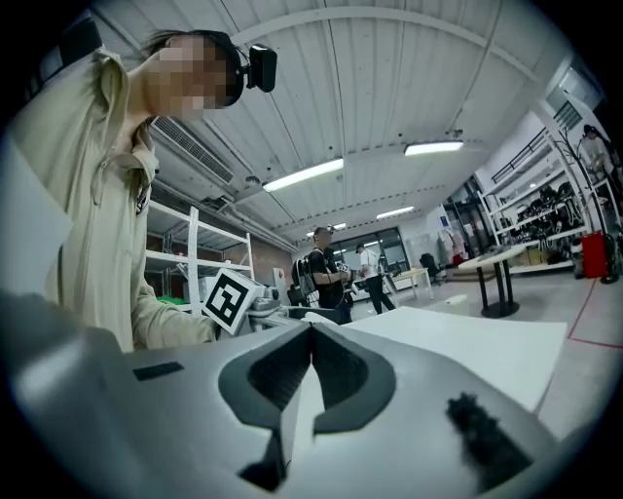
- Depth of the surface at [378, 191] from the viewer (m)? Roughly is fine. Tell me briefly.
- 3.3 m from the camera.
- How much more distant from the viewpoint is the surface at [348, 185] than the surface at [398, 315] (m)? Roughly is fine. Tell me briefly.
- Approximately 2.2 m.
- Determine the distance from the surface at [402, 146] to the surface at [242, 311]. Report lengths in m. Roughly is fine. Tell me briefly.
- Just about 2.9 m.
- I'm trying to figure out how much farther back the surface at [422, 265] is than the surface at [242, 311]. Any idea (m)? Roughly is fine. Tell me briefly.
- By about 4.0 m.
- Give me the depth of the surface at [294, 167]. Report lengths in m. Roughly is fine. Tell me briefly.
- Close to 2.2 m.
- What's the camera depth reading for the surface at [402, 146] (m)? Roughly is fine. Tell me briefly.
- Around 1.9 m.
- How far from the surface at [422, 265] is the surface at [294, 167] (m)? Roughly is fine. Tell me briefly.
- Looks like 4.7 m.
